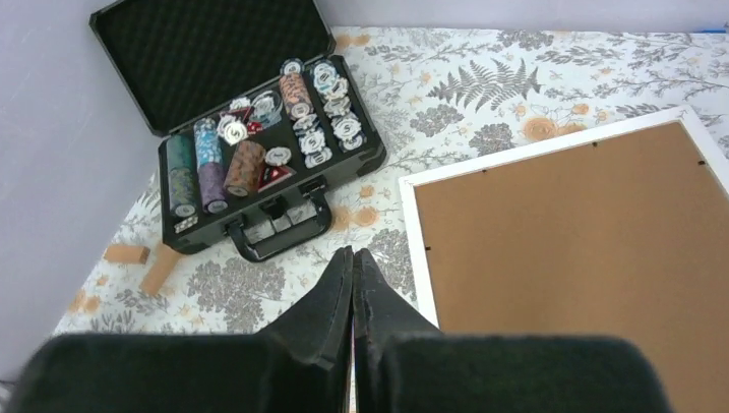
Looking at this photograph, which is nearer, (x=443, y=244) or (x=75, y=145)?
(x=443, y=244)

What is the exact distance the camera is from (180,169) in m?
0.650

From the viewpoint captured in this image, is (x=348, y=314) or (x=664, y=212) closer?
(x=348, y=314)

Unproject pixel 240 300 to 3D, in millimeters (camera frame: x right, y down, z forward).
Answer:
(-165, 125, 581)

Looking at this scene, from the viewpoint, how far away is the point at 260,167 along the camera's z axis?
1.971 ft

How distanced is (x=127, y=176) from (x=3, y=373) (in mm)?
352

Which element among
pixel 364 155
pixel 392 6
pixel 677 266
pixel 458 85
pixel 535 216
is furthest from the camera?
pixel 392 6

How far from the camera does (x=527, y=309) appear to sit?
0.467 m

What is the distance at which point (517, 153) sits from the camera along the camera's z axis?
22.10 inches

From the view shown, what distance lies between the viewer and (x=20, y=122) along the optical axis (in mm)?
604

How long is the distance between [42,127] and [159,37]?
0.711 ft

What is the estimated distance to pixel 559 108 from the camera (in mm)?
577

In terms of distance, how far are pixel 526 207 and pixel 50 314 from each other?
0.740m

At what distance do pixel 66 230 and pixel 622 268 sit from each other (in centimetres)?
78.0

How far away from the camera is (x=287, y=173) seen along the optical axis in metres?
0.598

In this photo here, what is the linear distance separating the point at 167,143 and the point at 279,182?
23.1 centimetres

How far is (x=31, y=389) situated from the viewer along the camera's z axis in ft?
0.103

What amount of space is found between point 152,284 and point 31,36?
386 mm

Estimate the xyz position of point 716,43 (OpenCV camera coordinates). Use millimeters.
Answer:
(442, -205, 554)

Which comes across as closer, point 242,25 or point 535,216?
point 535,216

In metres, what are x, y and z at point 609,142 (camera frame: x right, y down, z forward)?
(0.293, -0.076, 0.528)

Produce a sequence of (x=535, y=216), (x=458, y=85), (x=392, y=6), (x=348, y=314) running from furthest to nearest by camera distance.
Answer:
1. (x=392, y=6)
2. (x=458, y=85)
3. (x=535, y=216)
4. (x=348, y=314)

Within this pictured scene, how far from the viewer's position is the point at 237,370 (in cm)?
3.2
